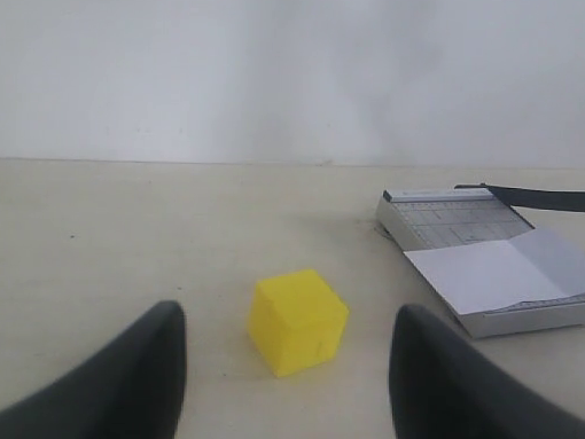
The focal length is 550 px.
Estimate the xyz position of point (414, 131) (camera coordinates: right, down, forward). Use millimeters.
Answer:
(188, -136, 849)

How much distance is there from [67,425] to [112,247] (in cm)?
54.4

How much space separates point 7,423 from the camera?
0.223 feet

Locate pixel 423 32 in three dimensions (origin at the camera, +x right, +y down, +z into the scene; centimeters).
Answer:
(17.8, -25.3, 75.1)

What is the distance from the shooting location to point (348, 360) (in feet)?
1.686

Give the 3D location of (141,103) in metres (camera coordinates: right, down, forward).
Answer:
(-0.188, -0.145, 0.691)

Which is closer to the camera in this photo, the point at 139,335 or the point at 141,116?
the point at 139,335

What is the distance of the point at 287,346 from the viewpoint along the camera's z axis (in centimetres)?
45.8

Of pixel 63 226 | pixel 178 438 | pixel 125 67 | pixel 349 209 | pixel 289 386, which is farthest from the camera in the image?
pixel 349 209

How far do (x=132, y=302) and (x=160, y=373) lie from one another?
0.451 metres

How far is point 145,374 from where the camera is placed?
0.289ft

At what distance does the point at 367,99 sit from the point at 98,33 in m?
0.366

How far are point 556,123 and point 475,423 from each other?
0.972m

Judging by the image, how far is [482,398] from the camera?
7.9cm

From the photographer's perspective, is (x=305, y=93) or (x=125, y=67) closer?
(x=125, y=67)

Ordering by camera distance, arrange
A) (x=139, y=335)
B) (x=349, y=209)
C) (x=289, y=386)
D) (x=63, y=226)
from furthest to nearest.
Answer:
(x=349, y=209) → (x=63, y=226) → (x=289, y=386) → (x=139, y=335)

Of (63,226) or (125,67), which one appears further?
(125,67)

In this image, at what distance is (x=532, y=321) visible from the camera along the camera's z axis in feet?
1.910

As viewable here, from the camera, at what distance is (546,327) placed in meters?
0.598

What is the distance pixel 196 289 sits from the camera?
55.6 cm

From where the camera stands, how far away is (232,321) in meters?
0.528

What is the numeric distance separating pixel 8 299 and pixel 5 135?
25.3 cm

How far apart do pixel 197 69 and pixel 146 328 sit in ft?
2.059
